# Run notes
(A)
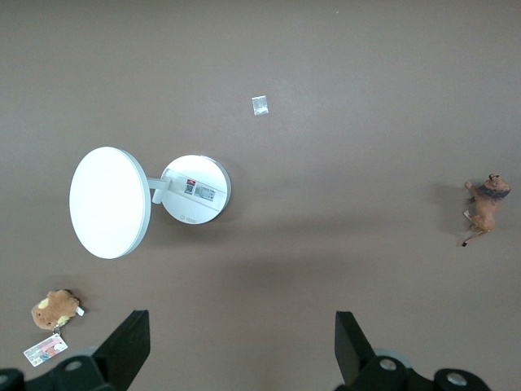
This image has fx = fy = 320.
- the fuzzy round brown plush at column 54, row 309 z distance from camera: 58 centimeters.
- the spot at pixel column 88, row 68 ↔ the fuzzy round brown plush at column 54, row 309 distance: 44 centimeters.
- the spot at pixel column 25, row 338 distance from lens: 63 centimeters.
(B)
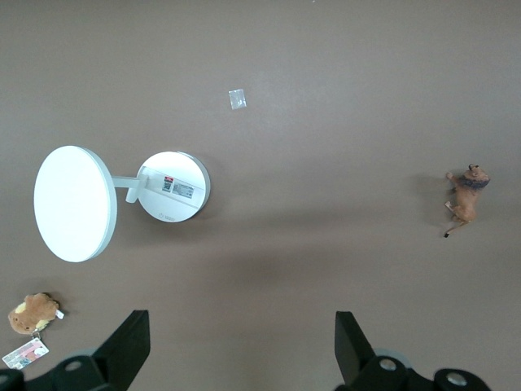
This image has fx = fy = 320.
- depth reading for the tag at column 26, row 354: 61 centimeters.
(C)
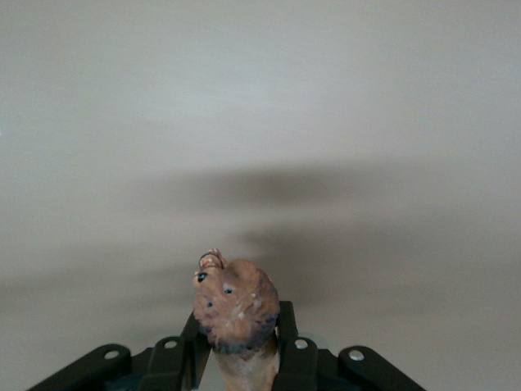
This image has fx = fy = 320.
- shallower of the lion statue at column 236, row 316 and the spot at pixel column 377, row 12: The lion statue at column 236, row 316.
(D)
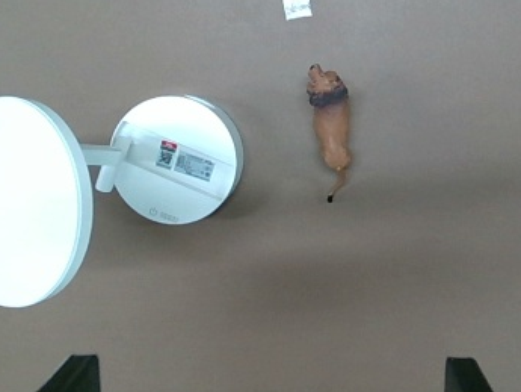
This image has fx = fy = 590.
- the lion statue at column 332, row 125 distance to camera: 49 centimeters.
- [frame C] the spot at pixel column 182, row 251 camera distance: 26 centimeters.
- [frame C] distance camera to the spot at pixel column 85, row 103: 24 centimeters.
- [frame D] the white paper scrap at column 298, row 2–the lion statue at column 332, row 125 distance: 12 centimeters.
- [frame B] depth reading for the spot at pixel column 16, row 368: 61 centimeters.
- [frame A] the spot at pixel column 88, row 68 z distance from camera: 55 centimeters.
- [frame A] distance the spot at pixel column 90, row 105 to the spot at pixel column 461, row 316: 76 centimeters.
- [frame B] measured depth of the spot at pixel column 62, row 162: 31 centimeters.
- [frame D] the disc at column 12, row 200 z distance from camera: 33 centimeters.
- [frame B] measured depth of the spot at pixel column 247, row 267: 57 centimeters.
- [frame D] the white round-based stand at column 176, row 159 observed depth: 54 centimeters.
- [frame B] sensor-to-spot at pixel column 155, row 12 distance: 51 centimeters.
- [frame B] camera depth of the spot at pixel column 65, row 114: 54 centimeters.
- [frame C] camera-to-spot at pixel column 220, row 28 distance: 23 centimeters.
